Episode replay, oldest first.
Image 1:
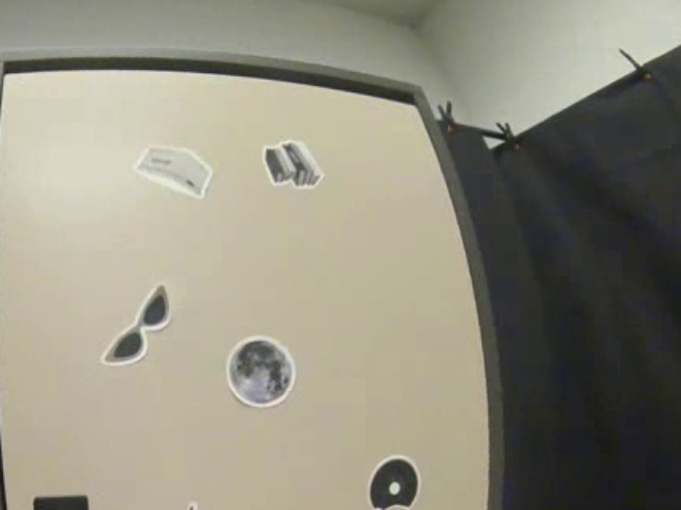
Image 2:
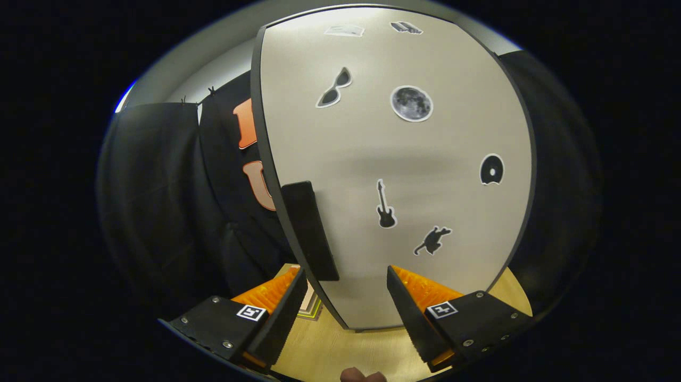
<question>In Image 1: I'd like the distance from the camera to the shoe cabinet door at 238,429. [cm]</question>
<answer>29.7 cm</answer>
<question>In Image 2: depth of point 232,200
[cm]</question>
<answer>79.8 cm</answer>
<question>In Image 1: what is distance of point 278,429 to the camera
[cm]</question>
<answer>30.9 cm</answer>
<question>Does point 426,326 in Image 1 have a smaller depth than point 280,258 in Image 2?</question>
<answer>yep</answer>
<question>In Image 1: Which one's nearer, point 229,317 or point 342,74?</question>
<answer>point 229,317</answer>
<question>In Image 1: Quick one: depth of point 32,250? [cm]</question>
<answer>27.9 cm</answer>
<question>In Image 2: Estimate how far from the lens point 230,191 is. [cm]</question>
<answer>78.3 cm</answer>
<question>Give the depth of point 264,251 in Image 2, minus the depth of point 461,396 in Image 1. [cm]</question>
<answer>46.9 cm</answer>
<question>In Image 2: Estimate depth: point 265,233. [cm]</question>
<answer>84.7 cm</answer>
